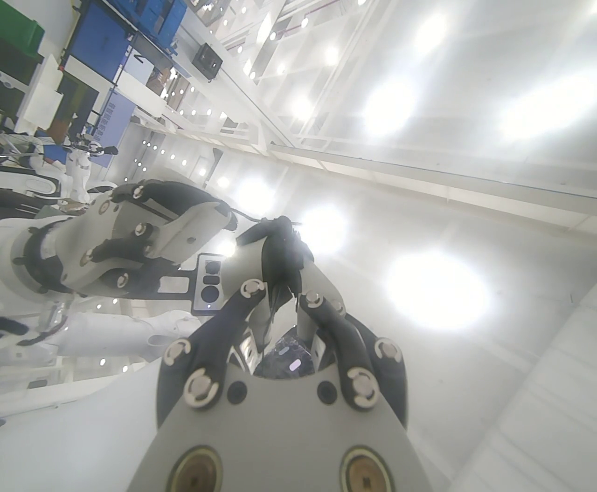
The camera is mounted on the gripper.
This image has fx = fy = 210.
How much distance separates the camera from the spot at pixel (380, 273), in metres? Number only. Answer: 2.34
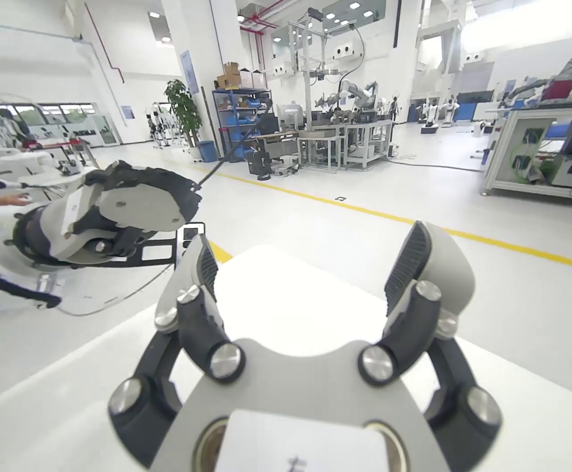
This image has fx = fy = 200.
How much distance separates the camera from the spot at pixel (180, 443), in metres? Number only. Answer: 0.04
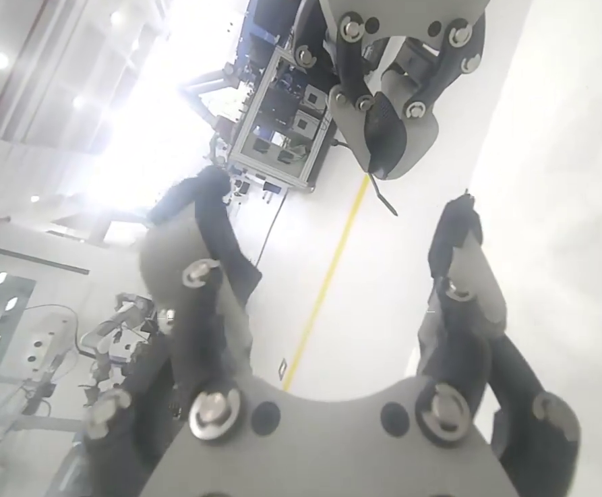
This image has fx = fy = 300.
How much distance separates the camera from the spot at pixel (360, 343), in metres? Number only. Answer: 1.63
